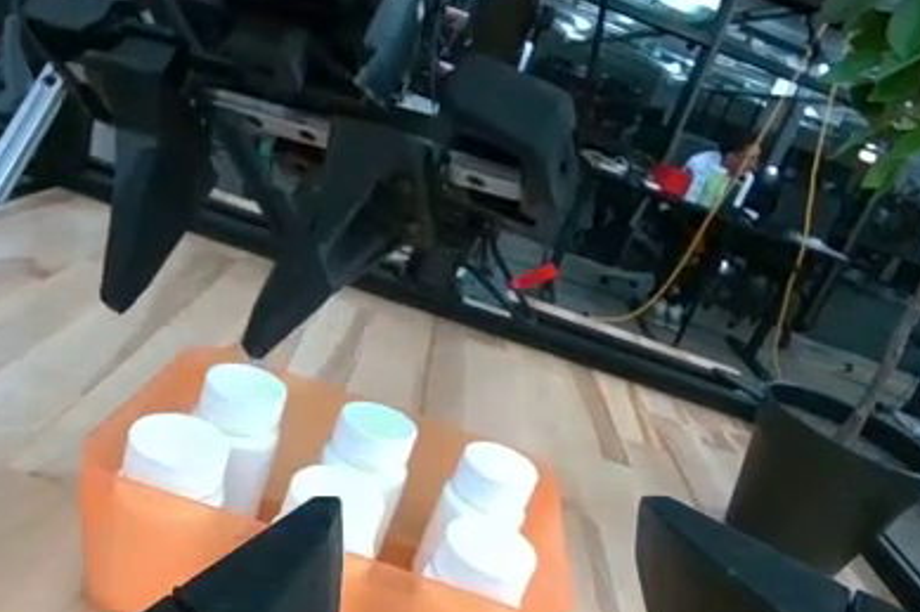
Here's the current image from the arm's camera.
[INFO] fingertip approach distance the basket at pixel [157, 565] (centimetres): 13.6
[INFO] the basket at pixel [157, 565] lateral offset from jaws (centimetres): left by 10.8
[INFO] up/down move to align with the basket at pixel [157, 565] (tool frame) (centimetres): down by 8.9
